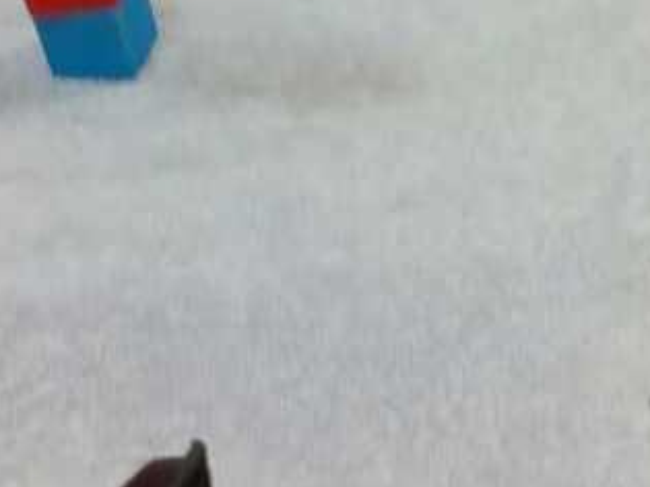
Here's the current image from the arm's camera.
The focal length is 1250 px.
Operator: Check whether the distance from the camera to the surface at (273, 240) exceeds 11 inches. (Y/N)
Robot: Y
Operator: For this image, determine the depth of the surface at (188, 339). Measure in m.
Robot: 0.471 meters
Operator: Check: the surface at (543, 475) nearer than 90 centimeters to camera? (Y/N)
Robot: Y
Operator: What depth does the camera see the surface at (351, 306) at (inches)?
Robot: 18.7 inches
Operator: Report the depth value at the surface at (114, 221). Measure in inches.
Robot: 20.6 inches
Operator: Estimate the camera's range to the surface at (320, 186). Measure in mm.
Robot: 527 millimeters
